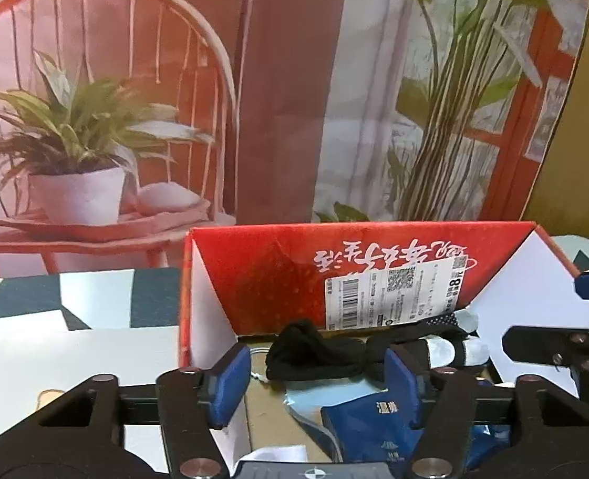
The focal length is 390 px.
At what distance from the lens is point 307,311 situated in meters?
0.313

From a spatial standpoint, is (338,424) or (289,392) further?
(289,392)

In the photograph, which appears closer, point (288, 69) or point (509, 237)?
point (509, 237)

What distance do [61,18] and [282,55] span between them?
25.8 centimetres

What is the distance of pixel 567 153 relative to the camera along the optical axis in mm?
521

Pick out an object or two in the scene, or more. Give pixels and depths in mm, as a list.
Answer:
- patterned cloth [19,357]: 290 mm
- open red cardboard box [376,267]: 298 mm
- white label [397,294]: 318 mm

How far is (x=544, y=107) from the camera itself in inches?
18.98

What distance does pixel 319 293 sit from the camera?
303 millimetres

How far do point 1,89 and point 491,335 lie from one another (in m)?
0.591

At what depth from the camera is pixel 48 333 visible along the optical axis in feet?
1.045

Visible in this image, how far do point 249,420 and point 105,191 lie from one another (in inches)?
13.68

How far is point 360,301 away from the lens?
1.034ft

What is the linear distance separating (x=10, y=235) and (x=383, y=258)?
516 millimetres

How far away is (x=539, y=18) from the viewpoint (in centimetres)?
39.3

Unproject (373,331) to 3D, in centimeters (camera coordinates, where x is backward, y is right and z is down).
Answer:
(-33.9, 7.0, 8.2)

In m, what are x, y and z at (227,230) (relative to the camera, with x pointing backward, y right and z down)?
(-0.258, -0.044, -0.006)

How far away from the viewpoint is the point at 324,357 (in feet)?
0.931

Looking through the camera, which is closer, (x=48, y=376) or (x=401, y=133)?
(x=48, y=376)
